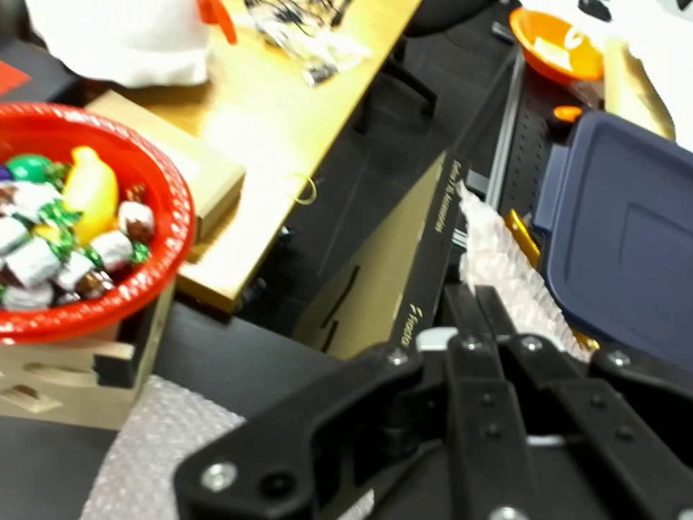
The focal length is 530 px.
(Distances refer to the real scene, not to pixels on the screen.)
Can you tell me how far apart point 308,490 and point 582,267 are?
48.3 centimetres

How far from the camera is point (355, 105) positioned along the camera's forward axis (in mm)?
765

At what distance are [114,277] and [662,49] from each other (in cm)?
81.1

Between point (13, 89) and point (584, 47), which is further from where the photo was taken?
point (584, 47)

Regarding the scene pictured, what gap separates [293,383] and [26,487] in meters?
0.22

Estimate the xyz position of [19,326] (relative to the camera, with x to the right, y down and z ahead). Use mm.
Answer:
(-174, 35, 291)

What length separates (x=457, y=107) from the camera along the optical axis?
220.7 centimetres

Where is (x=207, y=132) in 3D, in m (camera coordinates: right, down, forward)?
(-0.165, -0.152, 0.640)

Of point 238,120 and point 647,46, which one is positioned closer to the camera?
point 238,120

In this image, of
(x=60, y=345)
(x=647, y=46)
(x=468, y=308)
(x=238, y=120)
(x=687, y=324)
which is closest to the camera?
(x=468, y=308)

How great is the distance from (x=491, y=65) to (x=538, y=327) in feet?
8.62

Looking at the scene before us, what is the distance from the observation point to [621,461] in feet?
0.26

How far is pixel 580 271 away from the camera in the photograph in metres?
0.50

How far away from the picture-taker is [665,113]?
0.71 metres

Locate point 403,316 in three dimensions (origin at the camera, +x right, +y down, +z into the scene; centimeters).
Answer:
(7.2, 7.1, 66.2)

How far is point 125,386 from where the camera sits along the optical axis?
371 mm

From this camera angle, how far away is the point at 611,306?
1.640 feet

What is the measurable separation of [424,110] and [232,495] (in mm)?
2119

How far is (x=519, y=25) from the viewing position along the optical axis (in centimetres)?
79.2

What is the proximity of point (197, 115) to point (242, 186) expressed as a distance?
11.9 cm

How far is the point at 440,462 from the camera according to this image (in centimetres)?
9.0

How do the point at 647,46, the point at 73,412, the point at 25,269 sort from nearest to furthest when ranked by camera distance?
the point at 25,269 → the point at 73,412 → the point at 647,46
